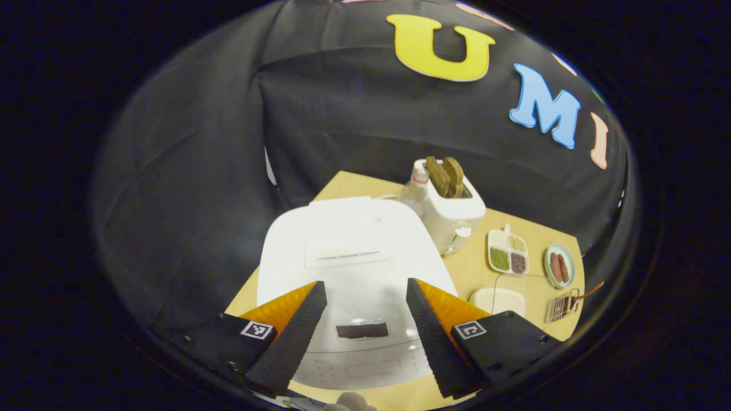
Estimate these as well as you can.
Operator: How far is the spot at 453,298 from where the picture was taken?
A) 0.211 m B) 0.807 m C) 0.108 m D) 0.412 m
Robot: C
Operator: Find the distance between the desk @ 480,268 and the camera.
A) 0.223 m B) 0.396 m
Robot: B
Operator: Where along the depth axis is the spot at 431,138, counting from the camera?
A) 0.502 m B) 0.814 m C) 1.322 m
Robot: A
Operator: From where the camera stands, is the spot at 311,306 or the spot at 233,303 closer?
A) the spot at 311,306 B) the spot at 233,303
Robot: A
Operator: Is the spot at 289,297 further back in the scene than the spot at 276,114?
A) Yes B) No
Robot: B
